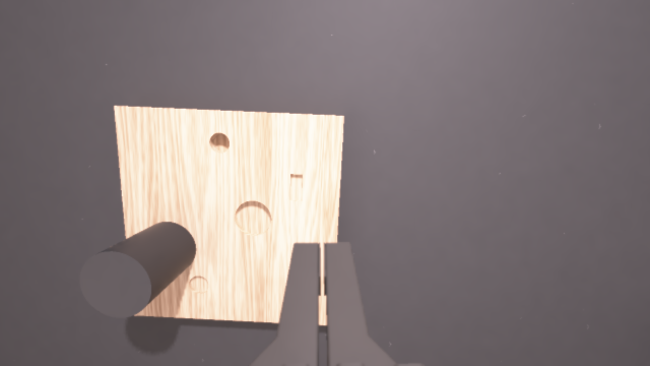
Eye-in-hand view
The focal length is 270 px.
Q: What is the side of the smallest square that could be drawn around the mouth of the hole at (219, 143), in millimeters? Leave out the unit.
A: 17
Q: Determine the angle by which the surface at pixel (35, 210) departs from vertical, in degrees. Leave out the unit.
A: 90
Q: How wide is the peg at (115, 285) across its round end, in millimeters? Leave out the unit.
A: 49
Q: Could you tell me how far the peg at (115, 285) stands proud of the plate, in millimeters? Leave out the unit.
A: 62
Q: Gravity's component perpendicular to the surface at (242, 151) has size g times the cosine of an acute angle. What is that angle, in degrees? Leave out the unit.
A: 0
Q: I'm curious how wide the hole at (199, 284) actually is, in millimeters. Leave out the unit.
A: 18
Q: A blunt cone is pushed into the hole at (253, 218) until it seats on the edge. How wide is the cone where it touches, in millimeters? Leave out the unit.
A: 32
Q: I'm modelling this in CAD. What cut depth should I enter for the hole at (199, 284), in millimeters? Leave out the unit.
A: 3
